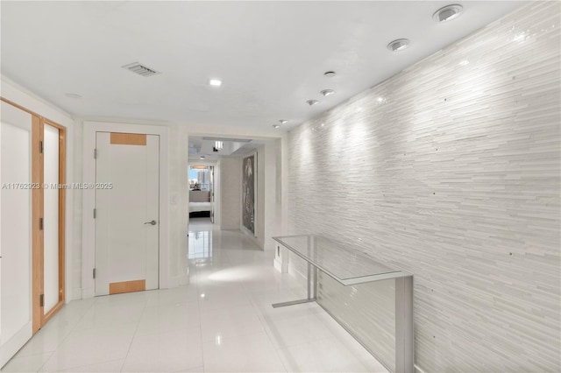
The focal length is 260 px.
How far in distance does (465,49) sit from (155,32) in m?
1.93

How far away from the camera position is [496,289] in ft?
4.99

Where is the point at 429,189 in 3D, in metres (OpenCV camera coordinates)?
(1.09, 0.02, 1.93)

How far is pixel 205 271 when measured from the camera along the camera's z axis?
15.8ft

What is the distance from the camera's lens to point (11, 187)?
7.89 feet

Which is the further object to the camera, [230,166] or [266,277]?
[230,166]

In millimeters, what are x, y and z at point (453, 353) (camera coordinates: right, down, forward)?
(1155, 1114, 1763)

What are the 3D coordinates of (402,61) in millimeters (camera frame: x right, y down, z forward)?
(926, -946, 2002)

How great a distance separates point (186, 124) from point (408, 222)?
343 cm

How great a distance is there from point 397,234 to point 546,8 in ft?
5.28

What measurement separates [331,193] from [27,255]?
327 centimetres

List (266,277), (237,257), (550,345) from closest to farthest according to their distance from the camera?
(550,345)
(266,277)
(237,257)

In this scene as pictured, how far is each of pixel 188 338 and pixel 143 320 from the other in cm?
73

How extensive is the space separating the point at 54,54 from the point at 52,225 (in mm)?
2259

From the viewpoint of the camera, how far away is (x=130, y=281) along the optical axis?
152 inches

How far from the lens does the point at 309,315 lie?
10.4ft

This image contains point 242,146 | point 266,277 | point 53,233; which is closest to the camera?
point 53,233

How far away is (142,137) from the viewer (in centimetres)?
390

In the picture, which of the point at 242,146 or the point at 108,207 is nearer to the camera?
the point at 108,207

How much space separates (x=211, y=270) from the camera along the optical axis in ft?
16.1

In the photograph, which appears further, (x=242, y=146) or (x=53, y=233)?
(x=242, y=146)

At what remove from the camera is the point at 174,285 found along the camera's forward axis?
4.04 m

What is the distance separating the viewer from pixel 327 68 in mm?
2129
